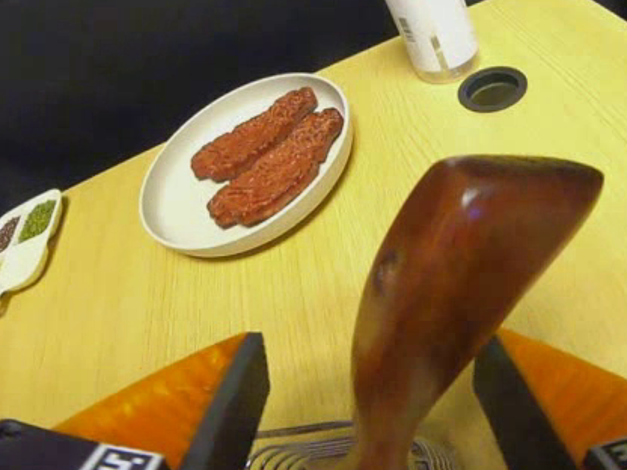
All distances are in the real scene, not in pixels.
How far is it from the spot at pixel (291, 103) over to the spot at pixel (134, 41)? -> 0.265 meters
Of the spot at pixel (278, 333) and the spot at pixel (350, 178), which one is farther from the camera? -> the spot at pixel (350, 178)
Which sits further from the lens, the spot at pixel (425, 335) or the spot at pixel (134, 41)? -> the spot at pixel (134, 41)
